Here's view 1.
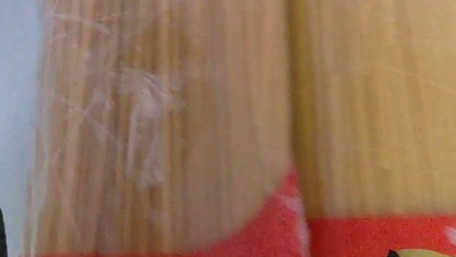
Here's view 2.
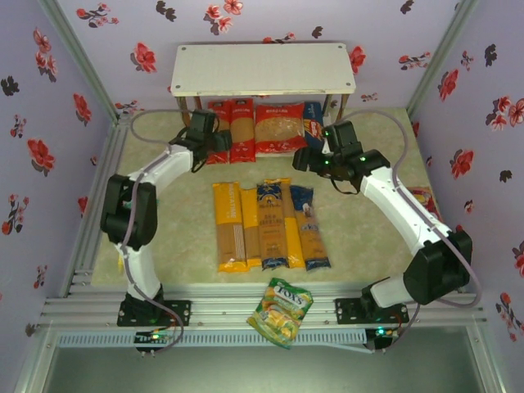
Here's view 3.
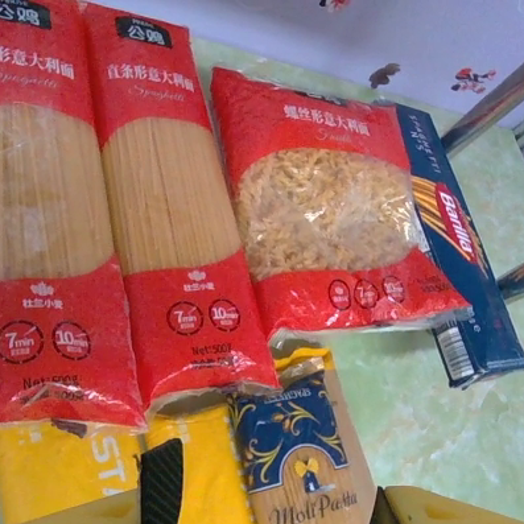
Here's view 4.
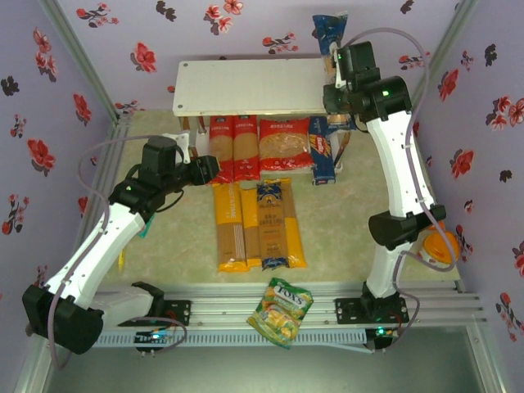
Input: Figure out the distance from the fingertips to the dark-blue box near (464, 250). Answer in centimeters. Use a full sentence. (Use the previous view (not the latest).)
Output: The distance from the fingertips to the dark-blue box near (464, 250) is 38.5 cm.
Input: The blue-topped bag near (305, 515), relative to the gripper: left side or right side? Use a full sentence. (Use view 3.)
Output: To grasp the blue-topped bag near (305, 515), the jaws have to slide right.
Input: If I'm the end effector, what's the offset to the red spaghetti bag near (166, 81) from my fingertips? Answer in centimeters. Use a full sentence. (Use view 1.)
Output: The end effector reaches the red spaghetti bag near (166, 81) with its fingertips after moving 0.8 cm to the left, 0.7 cm up and 4.8 cm forward.
